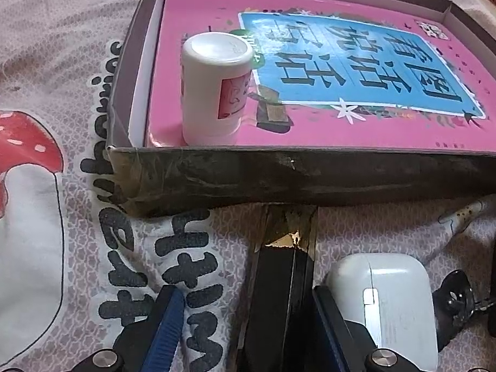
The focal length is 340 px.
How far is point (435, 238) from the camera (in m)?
0.14
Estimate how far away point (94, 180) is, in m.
0.13
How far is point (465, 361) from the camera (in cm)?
11.2
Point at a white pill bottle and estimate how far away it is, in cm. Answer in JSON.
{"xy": [215, 59], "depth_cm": 10.8}
